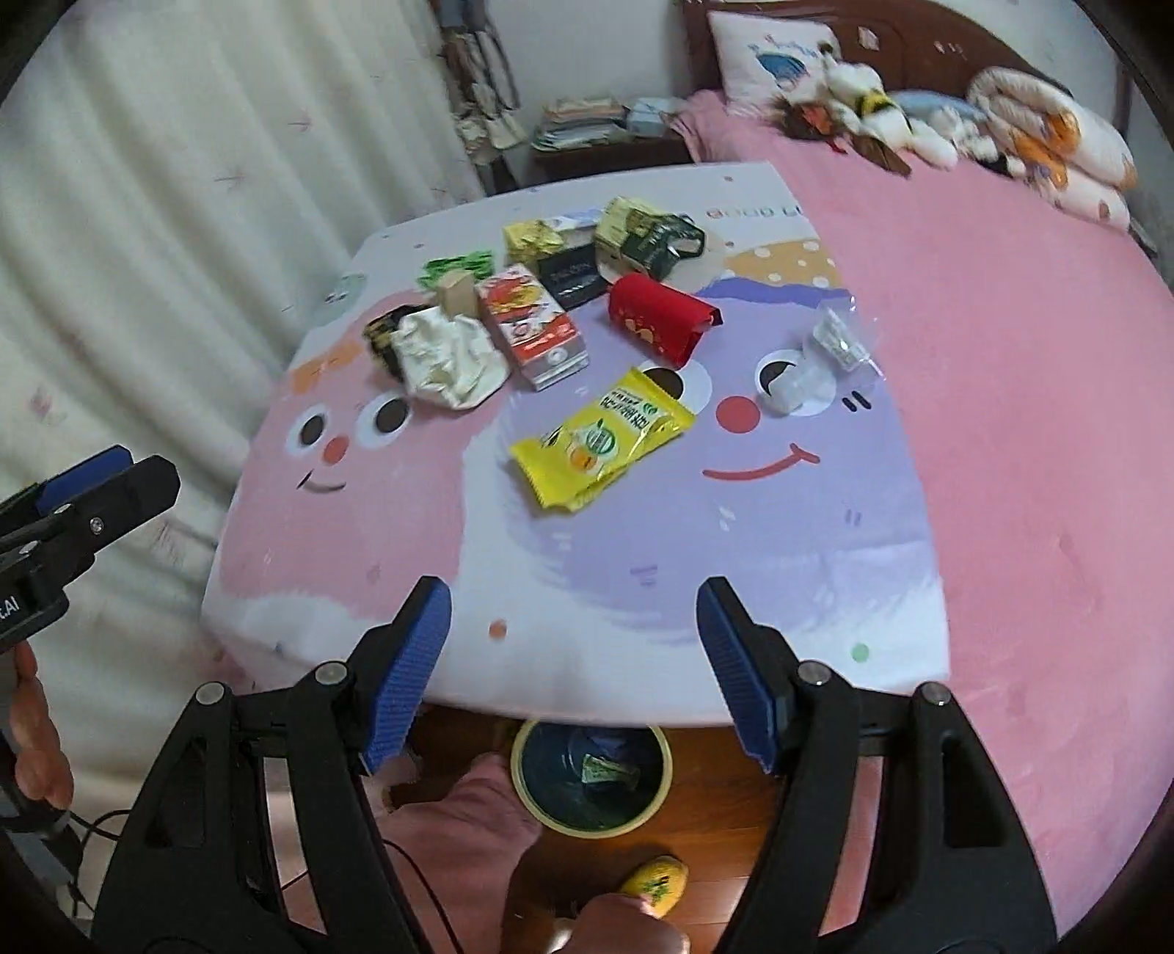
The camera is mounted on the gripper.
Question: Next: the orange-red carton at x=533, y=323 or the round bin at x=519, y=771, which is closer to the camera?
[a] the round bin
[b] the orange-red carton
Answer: [b] the orange-red carton

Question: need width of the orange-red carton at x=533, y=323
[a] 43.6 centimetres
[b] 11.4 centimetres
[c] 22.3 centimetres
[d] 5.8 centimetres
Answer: [d] 5.8 centimetres

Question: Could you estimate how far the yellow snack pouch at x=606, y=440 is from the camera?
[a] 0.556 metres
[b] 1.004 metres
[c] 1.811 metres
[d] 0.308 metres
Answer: [d] 0.308 metres

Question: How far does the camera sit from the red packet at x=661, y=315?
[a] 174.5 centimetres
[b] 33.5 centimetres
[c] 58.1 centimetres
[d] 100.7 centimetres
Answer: [b] 33.5 centimetres

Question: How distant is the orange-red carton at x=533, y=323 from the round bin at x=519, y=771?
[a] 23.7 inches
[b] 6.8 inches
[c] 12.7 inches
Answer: [a] 23.7 inches

